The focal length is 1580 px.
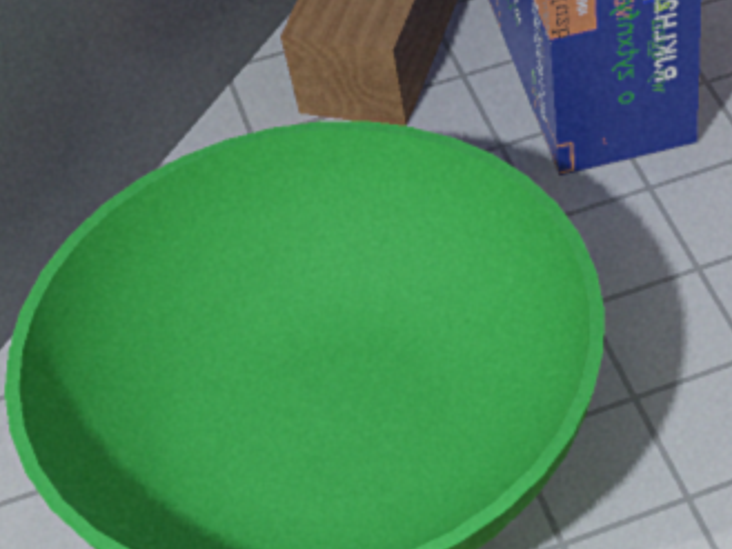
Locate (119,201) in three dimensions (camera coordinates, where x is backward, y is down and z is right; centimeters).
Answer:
(-37.4, -1.7, -5.6)

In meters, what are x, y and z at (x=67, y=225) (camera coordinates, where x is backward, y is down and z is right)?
(-0.412, -0.012, -0.074)

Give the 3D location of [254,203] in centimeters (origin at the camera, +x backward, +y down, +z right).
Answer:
(-39.0, -1.7, -2.6)

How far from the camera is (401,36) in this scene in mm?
420

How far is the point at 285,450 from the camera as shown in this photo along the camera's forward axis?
366mm

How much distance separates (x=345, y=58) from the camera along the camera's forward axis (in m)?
0.422

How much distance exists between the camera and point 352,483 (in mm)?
358

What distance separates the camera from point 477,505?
341mm

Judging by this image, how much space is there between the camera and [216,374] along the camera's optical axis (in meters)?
0.383

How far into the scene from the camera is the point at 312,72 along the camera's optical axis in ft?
1.412

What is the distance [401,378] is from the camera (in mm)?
375

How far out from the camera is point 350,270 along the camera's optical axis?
39.2 centimetres
